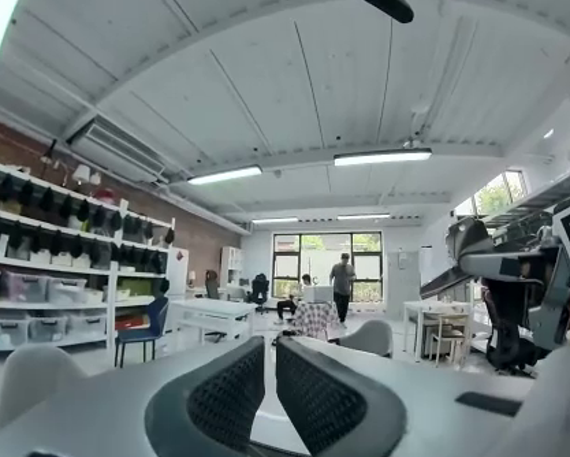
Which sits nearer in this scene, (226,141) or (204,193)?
(226,141)

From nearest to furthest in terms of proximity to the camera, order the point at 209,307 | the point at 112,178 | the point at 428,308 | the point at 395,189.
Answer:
the point at 209,307 < the point at 428,308 < the point at 112,178 < the point at 395,189

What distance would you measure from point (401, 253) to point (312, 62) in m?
4.777

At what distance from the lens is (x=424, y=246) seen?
190.31 inches

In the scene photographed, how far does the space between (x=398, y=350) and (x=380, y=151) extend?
291.1 cm

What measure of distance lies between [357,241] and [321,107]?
11.595 ft

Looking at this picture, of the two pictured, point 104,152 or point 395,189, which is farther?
point 395,189

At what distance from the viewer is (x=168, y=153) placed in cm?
280.3

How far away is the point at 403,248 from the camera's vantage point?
490.8 centimetres

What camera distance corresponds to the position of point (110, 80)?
1.458 metres

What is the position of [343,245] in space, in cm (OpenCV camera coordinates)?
(140.5, 40.2, 486.6)

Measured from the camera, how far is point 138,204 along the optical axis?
3.235 m

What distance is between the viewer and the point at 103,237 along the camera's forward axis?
210.1cm

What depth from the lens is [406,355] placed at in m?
2.554

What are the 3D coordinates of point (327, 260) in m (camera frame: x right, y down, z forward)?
(1.016, 0.763, 4.874)

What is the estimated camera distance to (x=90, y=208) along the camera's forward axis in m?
1.974

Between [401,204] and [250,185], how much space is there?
322.1 centimetres

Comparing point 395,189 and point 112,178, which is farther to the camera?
point 395,189

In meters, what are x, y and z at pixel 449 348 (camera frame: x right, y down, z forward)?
(2.338, 1.644, 2.260)

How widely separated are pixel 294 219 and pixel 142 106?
3.902 m

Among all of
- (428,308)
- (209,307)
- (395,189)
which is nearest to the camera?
(209,307)

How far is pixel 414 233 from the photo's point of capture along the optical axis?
16.185ft

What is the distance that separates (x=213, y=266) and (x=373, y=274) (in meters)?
4.073
